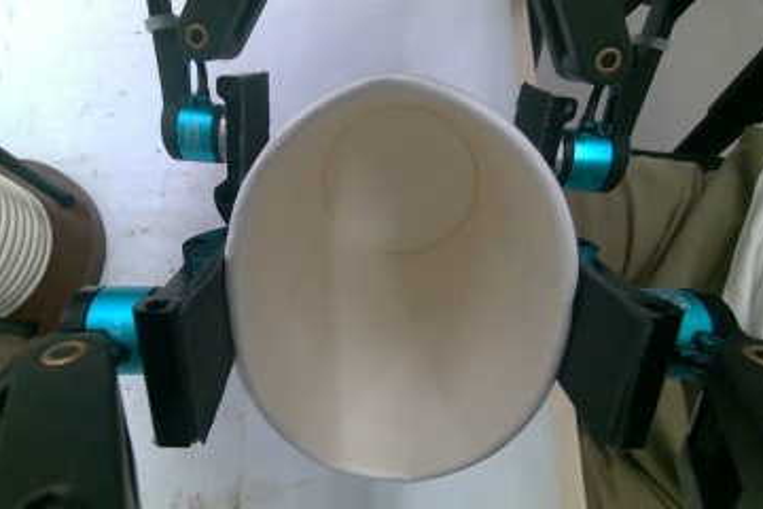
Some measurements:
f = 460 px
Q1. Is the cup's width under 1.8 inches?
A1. No

